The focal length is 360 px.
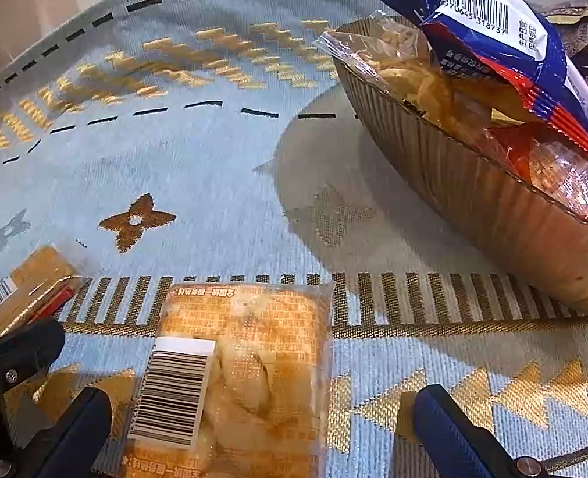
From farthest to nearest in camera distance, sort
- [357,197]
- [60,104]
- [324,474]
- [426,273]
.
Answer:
[60,104], [357,197], [426,273], [324,474]

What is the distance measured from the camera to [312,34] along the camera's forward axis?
22.4 centimetres

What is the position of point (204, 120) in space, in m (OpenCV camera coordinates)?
(-0.054, -0.075, 0.213)

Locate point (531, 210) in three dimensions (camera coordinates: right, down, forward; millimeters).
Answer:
(62, -9, 79)

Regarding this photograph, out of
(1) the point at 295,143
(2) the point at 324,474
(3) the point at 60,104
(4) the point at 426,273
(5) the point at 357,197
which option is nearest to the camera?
(2) the point at 324,474

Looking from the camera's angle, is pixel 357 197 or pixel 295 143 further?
pixel 295 143

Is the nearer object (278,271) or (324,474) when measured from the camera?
(324,474)

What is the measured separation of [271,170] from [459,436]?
0.150 m

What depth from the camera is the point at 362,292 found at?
5.22 inches

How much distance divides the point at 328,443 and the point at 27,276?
13.3cm

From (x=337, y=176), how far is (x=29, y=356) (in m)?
0.156

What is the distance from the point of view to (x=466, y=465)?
0.065m

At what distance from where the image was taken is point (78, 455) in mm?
67

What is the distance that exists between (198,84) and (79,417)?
0.719 ft

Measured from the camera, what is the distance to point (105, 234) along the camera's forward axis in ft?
0.522

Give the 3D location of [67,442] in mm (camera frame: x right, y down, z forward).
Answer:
(-54, 48, 64)

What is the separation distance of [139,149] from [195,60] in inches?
3.12

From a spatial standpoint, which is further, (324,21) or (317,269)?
(324,21)

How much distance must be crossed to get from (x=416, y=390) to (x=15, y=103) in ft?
1.336

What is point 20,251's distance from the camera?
15.6 cm

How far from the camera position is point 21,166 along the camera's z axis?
217 millimetres

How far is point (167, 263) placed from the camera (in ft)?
0.479

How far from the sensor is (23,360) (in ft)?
0.273
